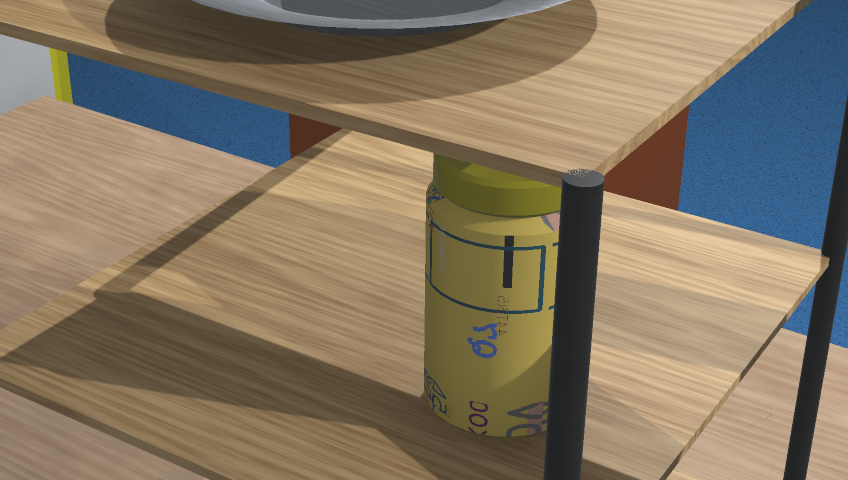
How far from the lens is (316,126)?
1.84 meters

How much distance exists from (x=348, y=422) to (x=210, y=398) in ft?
0.20

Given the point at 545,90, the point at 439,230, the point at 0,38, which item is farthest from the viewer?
the point at 0,38

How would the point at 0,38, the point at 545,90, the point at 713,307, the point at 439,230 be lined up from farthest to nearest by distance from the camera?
1. the point at 0,38
2. the point at 713,307
3. the point at 439,230
4. the point at 545,90

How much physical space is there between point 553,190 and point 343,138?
32.8cm

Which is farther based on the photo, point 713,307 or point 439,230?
point 713,307

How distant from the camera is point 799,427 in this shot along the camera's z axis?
74.9 centimetres

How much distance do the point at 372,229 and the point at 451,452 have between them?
7.57 inches

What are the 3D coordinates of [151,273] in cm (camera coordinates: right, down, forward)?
(-13.3, 1.6, 67.8)

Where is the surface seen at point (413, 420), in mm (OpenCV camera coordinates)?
(-4, 75, 574)

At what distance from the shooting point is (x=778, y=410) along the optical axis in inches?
34.59

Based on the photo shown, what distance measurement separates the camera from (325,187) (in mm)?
763

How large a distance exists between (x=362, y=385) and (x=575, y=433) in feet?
0.59

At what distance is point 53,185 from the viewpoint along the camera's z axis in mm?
1149

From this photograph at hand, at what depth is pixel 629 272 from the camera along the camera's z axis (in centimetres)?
68.4

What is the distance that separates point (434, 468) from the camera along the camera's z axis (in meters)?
0.55

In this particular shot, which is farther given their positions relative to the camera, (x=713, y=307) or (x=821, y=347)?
(x=821, y=347)

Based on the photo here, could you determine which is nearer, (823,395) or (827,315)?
(827,315)

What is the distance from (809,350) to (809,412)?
0.04 metres

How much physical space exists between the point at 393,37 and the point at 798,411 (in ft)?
1.21

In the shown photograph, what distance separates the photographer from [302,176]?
0.78m

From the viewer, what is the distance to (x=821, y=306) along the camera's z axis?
0.71 m

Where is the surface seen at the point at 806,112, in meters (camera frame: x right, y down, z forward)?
(1.016, -0.339, 3.686)
